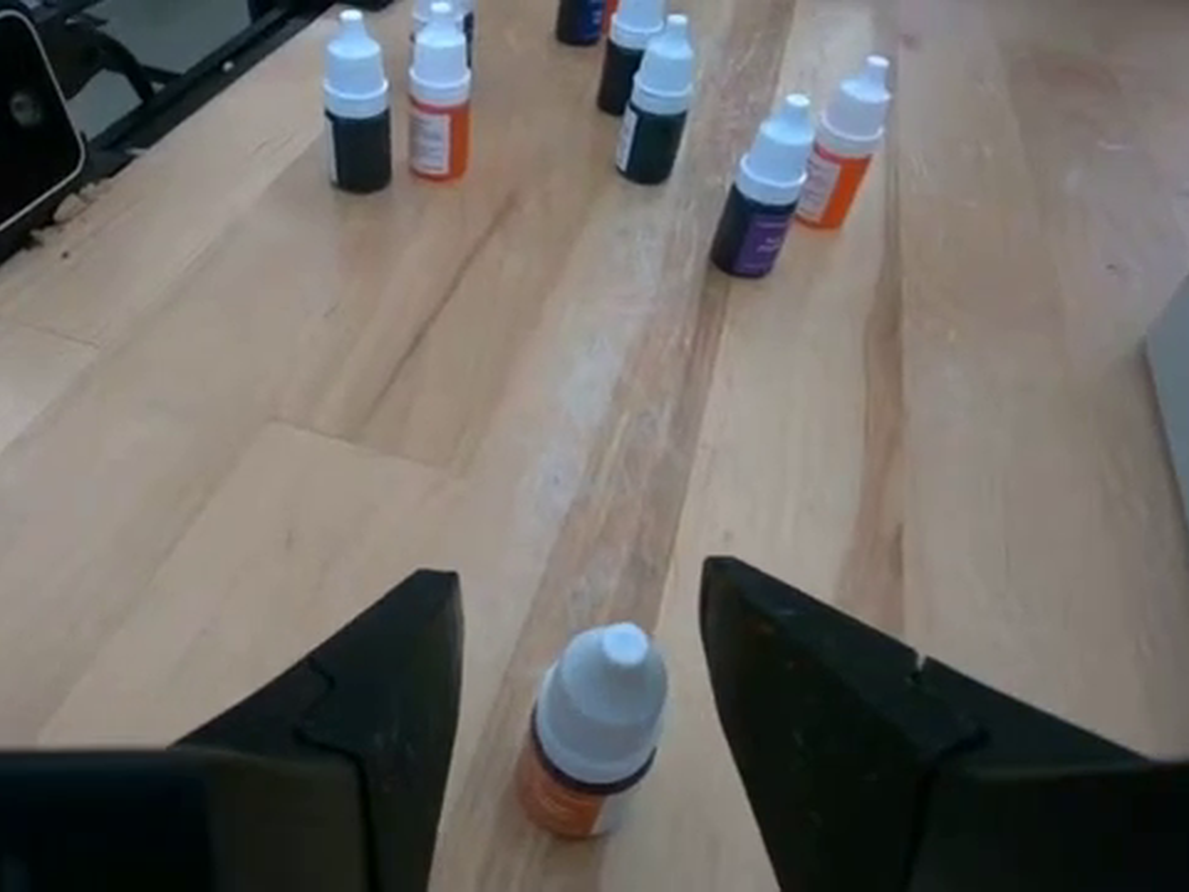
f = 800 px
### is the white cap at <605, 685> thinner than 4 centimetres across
yes

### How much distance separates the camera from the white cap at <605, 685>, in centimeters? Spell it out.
ten centimetres

